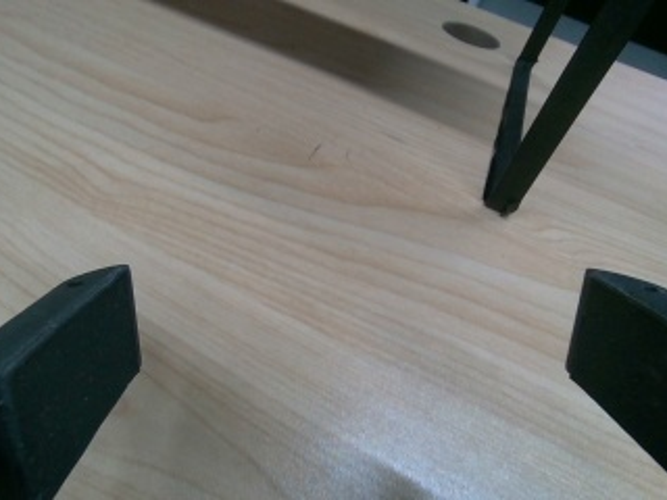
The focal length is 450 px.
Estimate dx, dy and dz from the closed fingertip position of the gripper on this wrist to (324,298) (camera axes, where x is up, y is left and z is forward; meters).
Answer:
(-0.011, 0.007, 0.051)

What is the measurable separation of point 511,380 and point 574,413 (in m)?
0.023

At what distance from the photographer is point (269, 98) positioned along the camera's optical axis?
0.824 feet

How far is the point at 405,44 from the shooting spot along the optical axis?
1.170 feet

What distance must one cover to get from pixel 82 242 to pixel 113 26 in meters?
0.180

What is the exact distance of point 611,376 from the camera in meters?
0.086

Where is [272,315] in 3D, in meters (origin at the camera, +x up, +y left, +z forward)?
(-0.022, 0.021, 0.153)

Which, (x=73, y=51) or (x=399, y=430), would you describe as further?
(x=73, y=51)

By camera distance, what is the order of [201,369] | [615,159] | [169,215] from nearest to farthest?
[201,369] → [169,215] → [615,159]

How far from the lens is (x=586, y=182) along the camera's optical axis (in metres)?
0.273

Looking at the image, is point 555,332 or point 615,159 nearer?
point 555,332

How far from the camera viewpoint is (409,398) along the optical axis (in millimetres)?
145

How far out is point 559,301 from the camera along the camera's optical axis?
0.195 metres

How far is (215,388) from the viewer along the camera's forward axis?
0.430 feet

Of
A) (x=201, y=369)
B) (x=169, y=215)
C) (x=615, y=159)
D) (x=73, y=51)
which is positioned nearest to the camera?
(x=201, y=369)

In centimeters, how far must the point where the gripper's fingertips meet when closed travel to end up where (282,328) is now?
4.8

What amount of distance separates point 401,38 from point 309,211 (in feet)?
0.777

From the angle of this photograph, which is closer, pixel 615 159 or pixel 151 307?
pixel 151 307

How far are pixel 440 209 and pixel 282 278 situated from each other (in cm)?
9.3

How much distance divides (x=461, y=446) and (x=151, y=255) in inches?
4.71

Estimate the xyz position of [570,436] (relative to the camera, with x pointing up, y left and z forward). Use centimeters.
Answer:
(-6.1, -7.7, 15.1)

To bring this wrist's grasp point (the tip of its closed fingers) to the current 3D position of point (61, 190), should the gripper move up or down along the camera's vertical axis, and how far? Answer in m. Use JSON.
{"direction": "up", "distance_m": 0.029}

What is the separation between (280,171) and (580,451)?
0.512 feet

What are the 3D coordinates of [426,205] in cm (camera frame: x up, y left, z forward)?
(2.1, -4.4, 21.8)

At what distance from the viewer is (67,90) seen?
8.29 inches

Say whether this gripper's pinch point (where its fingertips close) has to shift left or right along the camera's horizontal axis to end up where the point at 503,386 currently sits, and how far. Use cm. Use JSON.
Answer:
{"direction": "right", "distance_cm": 5.5}

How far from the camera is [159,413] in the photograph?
0.401 feet
